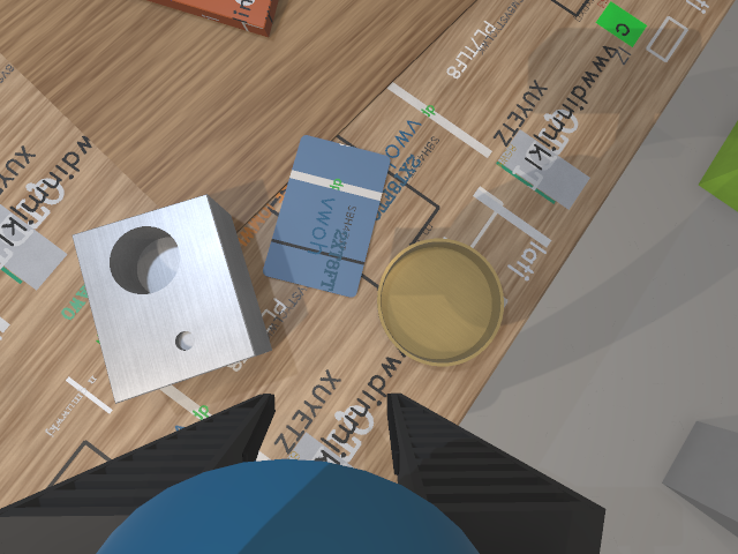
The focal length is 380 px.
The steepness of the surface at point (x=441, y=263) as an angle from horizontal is 0°.
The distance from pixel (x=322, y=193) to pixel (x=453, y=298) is 9.6 cm.
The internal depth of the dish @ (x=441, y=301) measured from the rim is 1.0 cm.
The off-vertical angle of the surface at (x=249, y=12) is 78°.
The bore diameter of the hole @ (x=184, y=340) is 0.9 cm.
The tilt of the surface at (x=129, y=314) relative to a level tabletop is 0°.
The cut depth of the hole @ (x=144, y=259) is 2.2 cm.
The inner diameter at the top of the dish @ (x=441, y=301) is 6.5 cm.
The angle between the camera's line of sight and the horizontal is 83°.
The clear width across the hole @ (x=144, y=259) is 3.2 cm.
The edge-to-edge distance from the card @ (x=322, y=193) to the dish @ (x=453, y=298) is 1.2 cm.
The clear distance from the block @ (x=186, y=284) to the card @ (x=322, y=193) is 0.8 cm.
